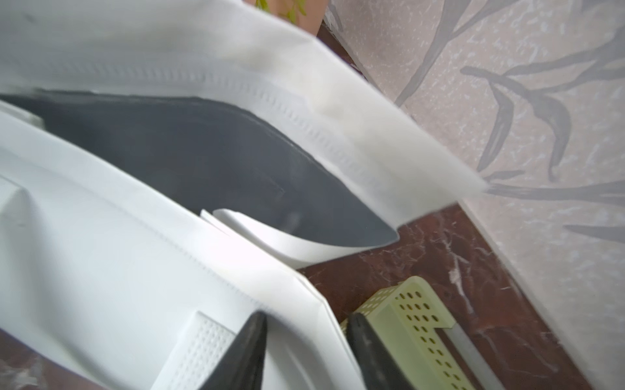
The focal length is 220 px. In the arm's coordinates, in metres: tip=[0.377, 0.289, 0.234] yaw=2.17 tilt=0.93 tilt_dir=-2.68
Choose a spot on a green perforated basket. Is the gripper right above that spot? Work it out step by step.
Green perforated basket: pixel (404, 310)
Spot straight below the gripper: (307, 321)
Gap right in the picture ≈ 0.176 m
Gap up in the picture ≈ 0.006 m
Picture right, in the arm's axes = (cos(yaw), sin(yaw)) = (cos(2.17), sin(2.17)) = (-0.564, 0.826)
Picture up, in the arm's axes = (-sin(yaw), cos(yaw)) = (-0.826, -0.564)
Move = gap right * picture right + gap up * picture up = 0.176 * (-0.564, 0.826) + 0.006 * (-0.826, -0.564) = (-0.104, 0.142) m
Target = tip + move = (0.377, 0.289) + (-0.104, 0.142) = (0.273, 0.431) m
Length of the move = sqrt((-0.104)^2 + 0.142^2) = 0.176 m
Lined up (within 0.02 m)? 0.176 >= 0.02, so no
